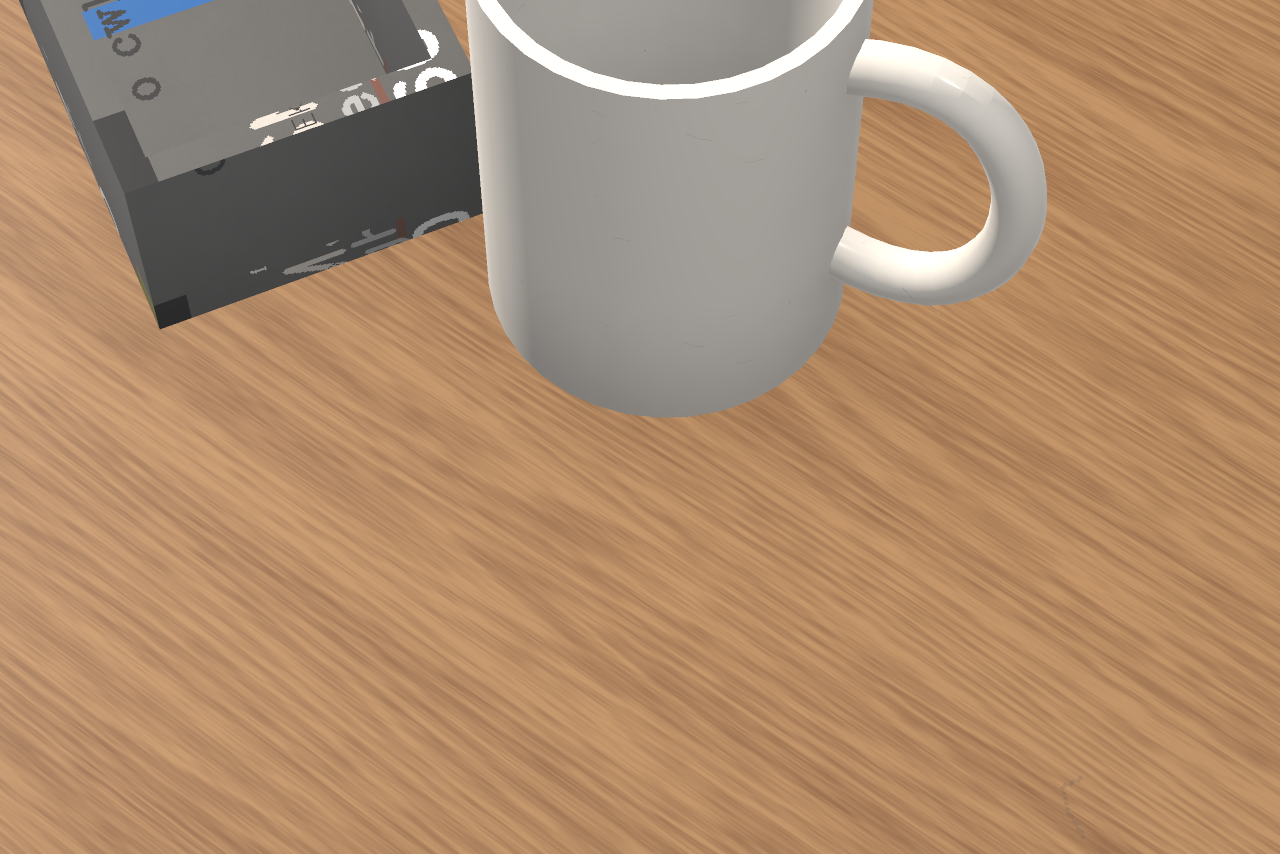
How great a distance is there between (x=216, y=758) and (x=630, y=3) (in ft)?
0.533

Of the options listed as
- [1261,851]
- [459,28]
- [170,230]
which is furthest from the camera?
[459,28]

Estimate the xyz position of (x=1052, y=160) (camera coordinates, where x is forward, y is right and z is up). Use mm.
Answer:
(590, 83, 54)

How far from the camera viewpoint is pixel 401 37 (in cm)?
56.8

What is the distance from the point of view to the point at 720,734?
1.718ft

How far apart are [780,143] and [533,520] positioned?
9.5 cm

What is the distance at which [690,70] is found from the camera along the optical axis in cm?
57.5

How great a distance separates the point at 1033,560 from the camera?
0.542 meters

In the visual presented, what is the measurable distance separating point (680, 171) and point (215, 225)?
105mm

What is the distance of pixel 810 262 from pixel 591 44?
0.218 feet

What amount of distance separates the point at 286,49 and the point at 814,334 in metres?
0.129

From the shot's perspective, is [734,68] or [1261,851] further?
[734,68]

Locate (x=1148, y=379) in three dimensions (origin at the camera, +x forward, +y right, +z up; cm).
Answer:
(56.3, 9.8, 0.9)

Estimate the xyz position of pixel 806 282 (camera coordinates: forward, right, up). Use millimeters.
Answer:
(538, 31, 27)

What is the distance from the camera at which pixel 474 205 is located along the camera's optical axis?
1.902 feet

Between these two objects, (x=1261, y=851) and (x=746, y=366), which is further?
(x=746, y=366)

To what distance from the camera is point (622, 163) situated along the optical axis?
1.607 feet

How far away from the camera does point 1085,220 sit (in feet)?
1.910

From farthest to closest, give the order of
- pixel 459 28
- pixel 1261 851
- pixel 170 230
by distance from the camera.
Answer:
pixel 459 28 > pixel 170 230 > pixel 1261 851

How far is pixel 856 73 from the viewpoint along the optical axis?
49.6 cm

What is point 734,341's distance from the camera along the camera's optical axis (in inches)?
21.24

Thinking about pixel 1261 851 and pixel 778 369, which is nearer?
pixel 1261 851

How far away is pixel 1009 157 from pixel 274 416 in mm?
153
